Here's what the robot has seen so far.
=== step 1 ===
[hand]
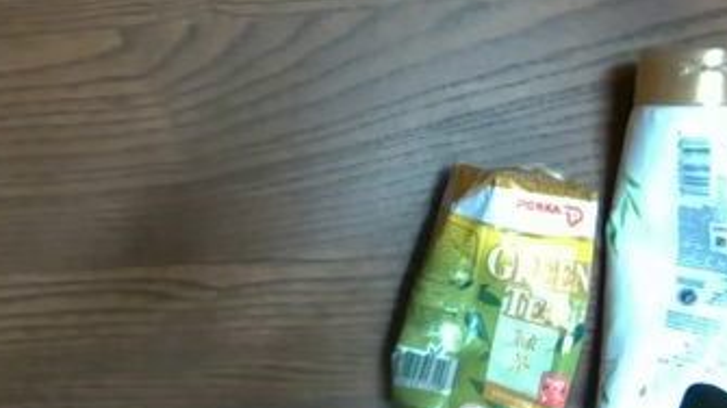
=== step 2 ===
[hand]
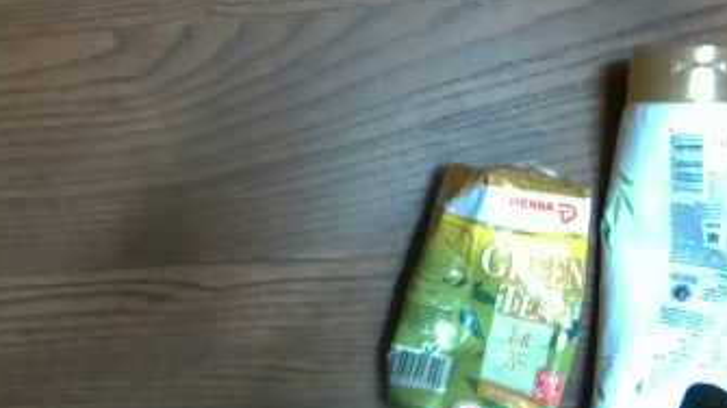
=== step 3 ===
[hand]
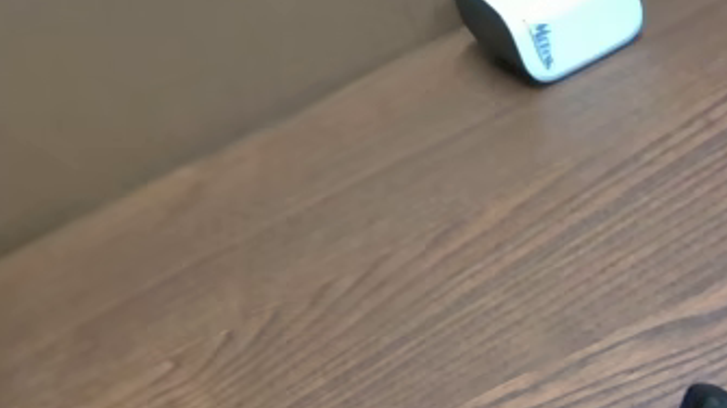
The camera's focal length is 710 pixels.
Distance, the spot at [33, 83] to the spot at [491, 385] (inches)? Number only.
18
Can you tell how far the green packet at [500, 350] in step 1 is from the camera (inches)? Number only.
13
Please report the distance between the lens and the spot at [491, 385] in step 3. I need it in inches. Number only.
12
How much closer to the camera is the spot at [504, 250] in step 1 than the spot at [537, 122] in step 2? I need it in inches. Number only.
2
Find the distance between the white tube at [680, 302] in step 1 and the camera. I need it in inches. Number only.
13
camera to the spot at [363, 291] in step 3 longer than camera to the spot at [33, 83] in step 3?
nope
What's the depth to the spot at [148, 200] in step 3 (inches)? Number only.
23
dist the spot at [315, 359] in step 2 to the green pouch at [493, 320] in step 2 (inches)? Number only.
4
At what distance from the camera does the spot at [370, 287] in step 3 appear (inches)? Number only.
15
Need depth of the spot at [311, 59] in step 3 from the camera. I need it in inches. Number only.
24
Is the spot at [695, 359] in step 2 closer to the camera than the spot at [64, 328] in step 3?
yep
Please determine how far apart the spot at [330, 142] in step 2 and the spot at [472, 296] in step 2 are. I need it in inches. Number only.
4
